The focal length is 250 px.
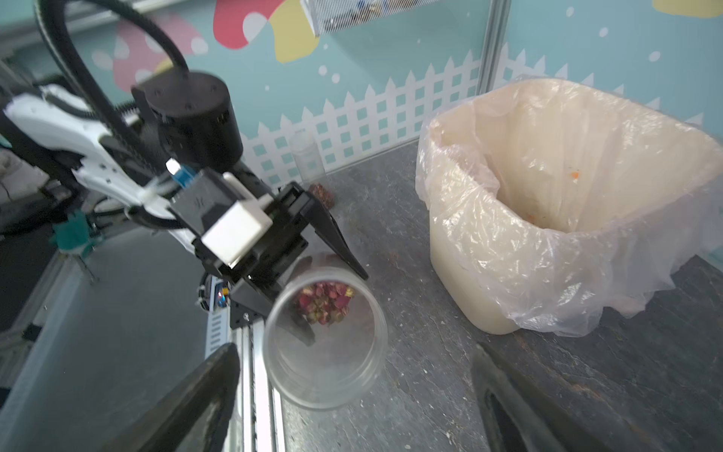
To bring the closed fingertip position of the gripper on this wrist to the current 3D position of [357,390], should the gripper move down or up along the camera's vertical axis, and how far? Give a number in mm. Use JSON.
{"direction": "down", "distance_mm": 31}

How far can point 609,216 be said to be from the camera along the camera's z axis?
30.2cm

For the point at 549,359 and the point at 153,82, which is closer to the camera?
the point at 153,82

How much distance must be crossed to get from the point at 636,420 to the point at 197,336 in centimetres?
66.4

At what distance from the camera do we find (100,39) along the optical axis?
0.467 m

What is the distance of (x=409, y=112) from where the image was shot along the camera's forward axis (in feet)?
2.506

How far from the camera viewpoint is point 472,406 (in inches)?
13.60

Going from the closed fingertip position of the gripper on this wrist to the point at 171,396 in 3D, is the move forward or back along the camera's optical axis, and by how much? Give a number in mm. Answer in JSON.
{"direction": "back", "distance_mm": 28}

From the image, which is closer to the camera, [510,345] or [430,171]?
[430,171]

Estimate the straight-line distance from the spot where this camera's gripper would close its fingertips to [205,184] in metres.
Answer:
0.118

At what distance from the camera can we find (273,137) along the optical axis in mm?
681

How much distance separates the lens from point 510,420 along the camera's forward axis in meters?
0.073

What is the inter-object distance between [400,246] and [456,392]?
247 mm

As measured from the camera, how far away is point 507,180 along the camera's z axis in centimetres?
40.2

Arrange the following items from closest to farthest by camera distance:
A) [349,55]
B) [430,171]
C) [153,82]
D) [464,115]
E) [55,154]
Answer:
[153,82], [430,171], [464,115], [55,154], [349,55]

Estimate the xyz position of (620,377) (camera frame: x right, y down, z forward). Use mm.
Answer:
(353, 197, 338)

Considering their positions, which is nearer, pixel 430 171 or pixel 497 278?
pixel 497 278

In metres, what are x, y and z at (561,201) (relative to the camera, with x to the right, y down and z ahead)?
(0.300, -0.023, 0.369)

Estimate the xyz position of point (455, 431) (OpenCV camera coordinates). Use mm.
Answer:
(132, 261, 332)

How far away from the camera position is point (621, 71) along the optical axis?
0.466m

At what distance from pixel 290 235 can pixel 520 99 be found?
13.36 inches

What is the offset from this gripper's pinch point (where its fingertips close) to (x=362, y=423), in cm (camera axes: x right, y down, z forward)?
(0.9, 21.6, 25.9)

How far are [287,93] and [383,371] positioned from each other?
596 mm

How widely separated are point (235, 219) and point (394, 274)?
1.263 feet

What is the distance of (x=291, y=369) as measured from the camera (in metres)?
0.127

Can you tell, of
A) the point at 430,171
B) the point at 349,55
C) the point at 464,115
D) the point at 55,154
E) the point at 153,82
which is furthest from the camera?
the point at 349,55

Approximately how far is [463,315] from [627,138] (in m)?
0.295
